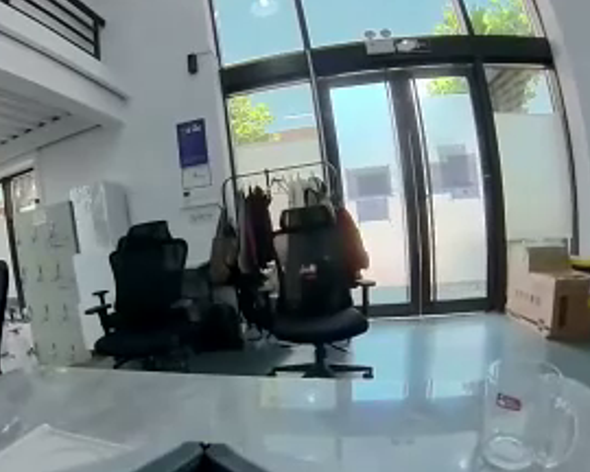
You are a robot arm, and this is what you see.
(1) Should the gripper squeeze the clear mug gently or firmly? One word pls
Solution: Gently
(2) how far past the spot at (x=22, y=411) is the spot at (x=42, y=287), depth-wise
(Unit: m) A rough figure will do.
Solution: The spot at (x=42, y=287) sits 2.4 m further back.
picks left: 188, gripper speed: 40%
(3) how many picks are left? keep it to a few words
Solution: 188 picks left
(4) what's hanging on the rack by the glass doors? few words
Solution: Clothes and a bag
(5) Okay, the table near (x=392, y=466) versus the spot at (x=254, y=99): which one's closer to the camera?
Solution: Going with the table near (x=392, y=466).
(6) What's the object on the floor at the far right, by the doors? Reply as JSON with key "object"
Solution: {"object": "cardboard box"}
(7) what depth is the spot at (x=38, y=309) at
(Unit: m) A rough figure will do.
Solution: That's 2.8 m.
